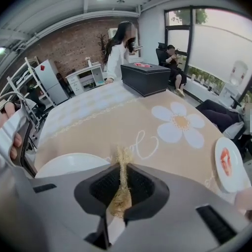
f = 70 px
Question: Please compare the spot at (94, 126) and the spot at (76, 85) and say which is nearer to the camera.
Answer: The spot at (94, 126).

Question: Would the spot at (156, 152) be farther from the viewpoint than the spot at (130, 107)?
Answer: Nope.

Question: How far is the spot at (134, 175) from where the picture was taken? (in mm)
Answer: 86 mm.

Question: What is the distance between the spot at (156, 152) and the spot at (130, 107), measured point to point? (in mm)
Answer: 155 mm.

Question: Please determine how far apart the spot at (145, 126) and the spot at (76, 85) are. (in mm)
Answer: 2841 mm.

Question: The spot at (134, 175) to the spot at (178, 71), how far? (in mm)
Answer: 2144 mm.

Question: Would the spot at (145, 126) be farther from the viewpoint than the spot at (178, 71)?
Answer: Nope.

